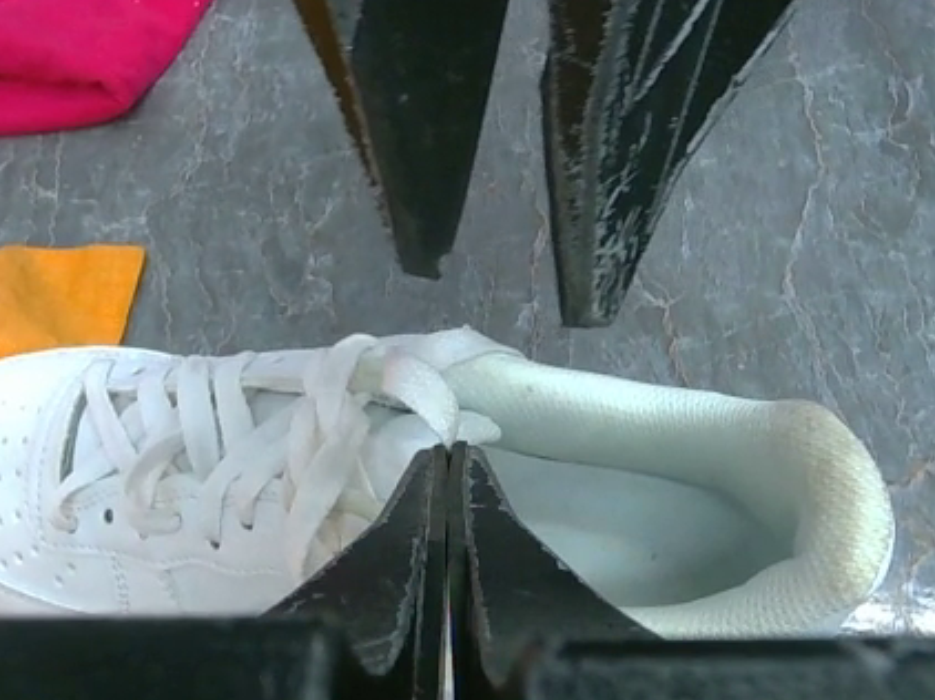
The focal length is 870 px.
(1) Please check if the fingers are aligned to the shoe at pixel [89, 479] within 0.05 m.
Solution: no
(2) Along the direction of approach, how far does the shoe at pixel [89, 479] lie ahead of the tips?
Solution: About 1.5 in.
